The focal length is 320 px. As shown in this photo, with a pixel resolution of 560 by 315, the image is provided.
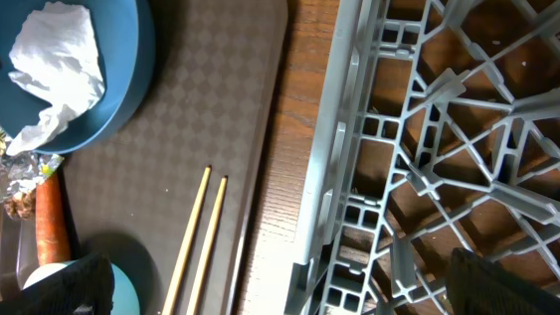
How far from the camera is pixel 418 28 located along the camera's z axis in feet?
0.728

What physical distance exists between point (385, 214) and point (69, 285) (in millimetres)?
211

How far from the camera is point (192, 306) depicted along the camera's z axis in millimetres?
305

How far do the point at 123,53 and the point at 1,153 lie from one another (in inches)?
7.07

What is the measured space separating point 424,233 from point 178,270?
22.3 centimetres

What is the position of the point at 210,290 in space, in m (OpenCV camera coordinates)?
(-0.065, 0.124, 0.300)

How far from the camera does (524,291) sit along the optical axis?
6.7 centimetres

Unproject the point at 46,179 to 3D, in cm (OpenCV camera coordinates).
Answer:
(-23.9, 2.2, 32.9)

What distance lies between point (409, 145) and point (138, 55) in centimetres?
22.3

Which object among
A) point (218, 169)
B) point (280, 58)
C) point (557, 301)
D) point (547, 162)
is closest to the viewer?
point (557, 301)

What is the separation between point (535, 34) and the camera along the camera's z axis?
0.198m

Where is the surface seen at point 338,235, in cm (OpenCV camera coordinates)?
(4.5, 6.0, 24.7)

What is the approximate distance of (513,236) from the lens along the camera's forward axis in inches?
8.68

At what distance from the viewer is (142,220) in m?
0.321

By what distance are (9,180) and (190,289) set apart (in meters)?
0.219

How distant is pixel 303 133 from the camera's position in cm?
26.6

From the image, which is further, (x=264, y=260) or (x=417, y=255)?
(x=264, y=260)

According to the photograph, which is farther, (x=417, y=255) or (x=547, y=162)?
(x=417, y=255)

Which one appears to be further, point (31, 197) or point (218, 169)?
point (31, 197)

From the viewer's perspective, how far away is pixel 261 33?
10.70 inches

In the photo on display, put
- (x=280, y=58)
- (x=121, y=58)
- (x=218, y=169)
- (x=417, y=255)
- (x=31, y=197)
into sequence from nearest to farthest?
(x=417, y=255), (x=280, y=58), (x=218, y=169), (x=121, y=58), (x=31, y=197)

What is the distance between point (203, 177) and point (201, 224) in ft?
0.143

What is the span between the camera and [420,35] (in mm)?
220
